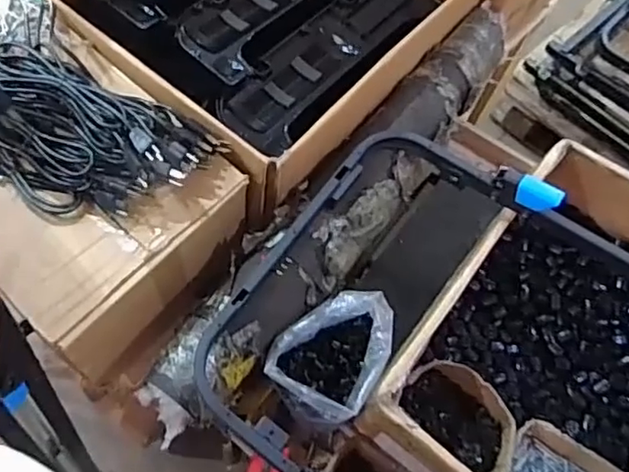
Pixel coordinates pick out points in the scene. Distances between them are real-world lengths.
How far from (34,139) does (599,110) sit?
1.625 meters

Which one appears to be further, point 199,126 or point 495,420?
point 495,420

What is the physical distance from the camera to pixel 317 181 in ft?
2.861

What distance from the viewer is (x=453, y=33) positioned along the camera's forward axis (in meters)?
1.041

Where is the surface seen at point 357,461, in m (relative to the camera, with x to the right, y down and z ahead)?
(0.055, 0.329, 0.918)

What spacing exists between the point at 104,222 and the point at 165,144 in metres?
0.141

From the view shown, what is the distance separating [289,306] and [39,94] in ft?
1.545

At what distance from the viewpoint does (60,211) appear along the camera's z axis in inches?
30.93

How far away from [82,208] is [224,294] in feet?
0.755

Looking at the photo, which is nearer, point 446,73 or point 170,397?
point 170,397

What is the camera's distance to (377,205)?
0.873 m

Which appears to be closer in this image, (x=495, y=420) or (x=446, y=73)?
(x=495, y=420)

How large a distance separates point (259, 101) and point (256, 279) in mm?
319

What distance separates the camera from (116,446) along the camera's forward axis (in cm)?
142.0

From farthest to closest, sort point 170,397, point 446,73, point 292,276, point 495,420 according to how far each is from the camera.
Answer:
point 446,73 → point 495,420 → point 292,276 → point 170,397

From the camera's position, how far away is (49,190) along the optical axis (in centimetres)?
79.4

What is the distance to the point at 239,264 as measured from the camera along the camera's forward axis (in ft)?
2.737

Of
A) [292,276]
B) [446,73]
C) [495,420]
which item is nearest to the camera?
[292,276]

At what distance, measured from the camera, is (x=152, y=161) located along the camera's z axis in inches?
29.23

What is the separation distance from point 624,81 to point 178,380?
5.180ft

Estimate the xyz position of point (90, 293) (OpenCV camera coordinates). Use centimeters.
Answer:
(-28.6, 7.3, 72.1)

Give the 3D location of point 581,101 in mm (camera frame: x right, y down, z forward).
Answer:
(776, -407, 1858)

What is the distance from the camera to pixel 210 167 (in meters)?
0.817
